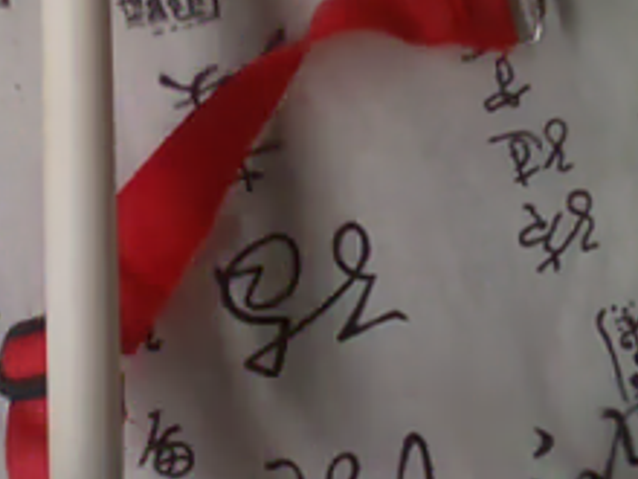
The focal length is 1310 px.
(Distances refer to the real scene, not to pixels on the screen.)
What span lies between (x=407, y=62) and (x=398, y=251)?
4.7 centimetres

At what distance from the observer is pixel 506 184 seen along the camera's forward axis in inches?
13.05

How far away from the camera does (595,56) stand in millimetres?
338

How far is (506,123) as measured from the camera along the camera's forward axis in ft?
1.092

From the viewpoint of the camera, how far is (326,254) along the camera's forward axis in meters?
0.323

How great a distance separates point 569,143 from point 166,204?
0.360 feet

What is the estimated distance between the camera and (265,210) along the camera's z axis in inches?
12.63

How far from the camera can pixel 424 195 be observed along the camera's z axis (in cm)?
32.8

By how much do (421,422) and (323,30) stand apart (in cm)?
9.7

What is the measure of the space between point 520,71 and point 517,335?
65 millimetres

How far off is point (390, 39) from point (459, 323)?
0.071 m

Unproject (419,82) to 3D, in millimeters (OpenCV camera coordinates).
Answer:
(24, -39, 330)

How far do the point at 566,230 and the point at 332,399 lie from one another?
0.071 metres

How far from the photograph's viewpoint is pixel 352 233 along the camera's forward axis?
325mm

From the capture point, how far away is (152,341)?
0.314 m

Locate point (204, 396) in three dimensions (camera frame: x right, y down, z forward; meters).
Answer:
(-0.027, 0.038, 0.316)

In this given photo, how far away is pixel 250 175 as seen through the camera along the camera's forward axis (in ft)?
1.052

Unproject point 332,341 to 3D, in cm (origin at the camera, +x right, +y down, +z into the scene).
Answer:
(0.3, 2.4, 32.2)
